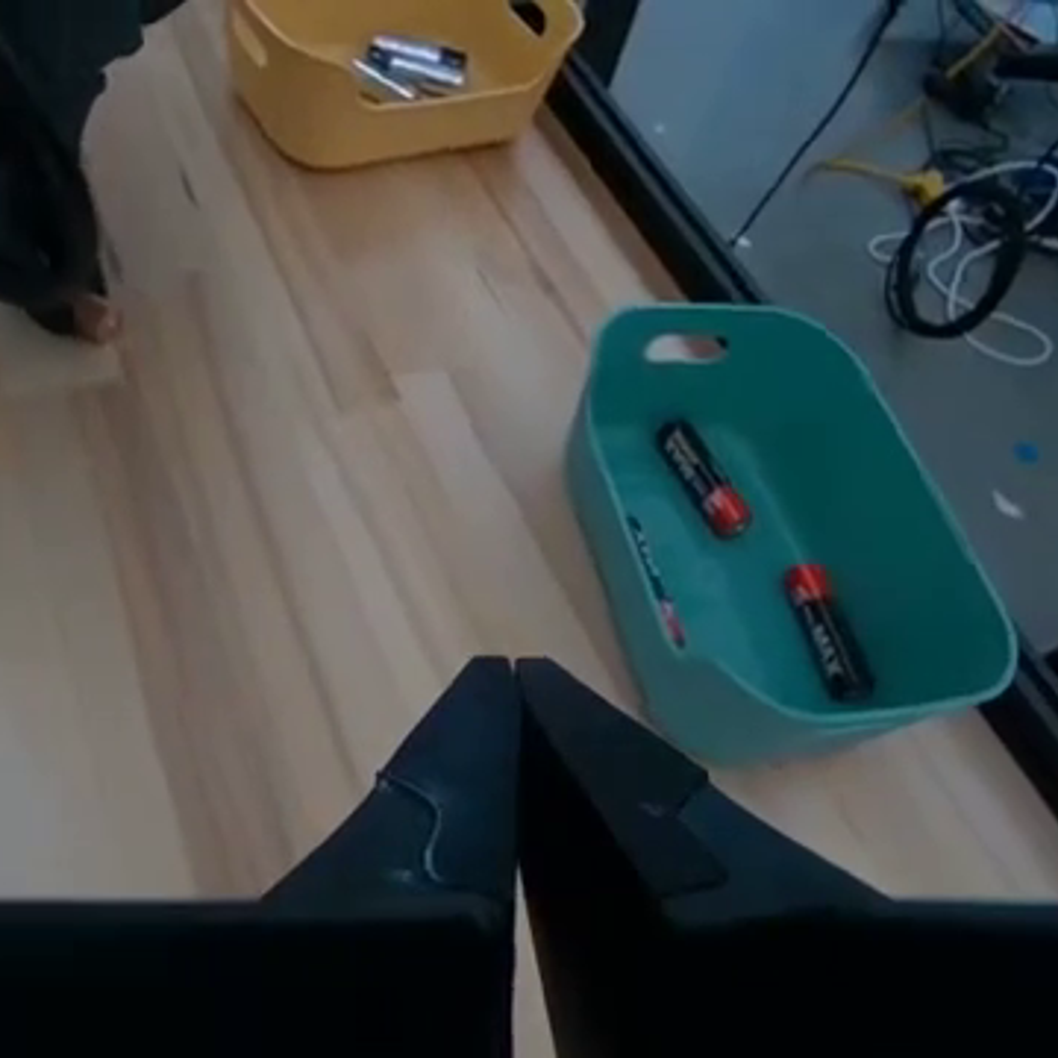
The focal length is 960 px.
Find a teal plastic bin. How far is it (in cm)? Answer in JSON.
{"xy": [777, 398], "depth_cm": 36.0}
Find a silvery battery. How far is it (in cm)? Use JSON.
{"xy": [418, 48], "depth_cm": 47.7}
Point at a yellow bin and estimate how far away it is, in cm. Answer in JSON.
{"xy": [315, 101], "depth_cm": 39.7}
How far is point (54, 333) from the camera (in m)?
0.35
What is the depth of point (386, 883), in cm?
5.9
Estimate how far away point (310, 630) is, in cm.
30.1
